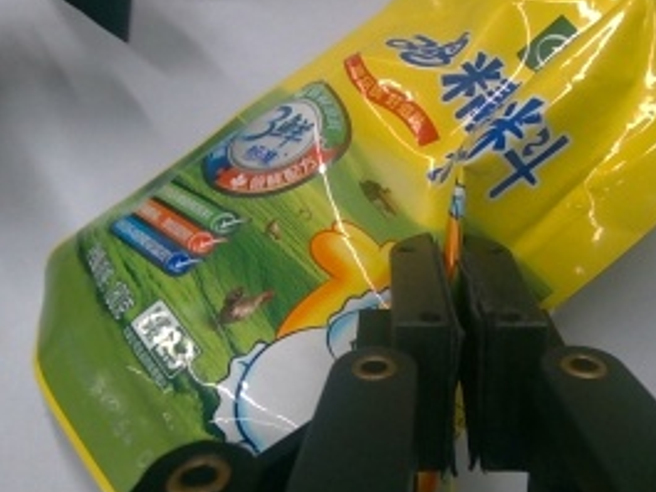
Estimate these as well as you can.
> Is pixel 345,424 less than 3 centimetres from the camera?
no
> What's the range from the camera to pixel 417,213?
11.4 centimetres
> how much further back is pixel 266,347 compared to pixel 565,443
3.7 centimetres
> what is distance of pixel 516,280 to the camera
8.1 centimetres
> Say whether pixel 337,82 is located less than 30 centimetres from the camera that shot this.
yes
